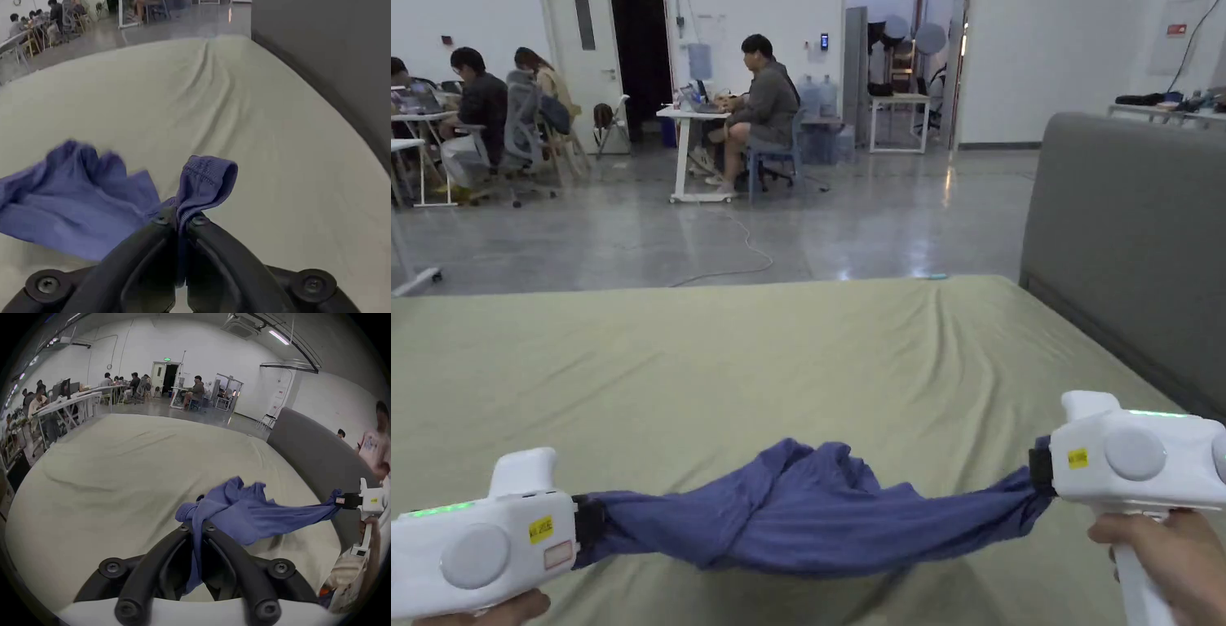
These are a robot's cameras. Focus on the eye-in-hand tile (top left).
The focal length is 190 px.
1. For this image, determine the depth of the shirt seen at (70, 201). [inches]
11.5 in
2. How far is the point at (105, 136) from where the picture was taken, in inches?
18.3 in
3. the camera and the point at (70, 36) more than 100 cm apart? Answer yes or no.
yes
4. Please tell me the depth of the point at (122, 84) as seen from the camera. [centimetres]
63.3 cm
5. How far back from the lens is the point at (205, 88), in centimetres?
59.1 cm
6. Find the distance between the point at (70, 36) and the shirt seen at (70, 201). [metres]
4.796 m
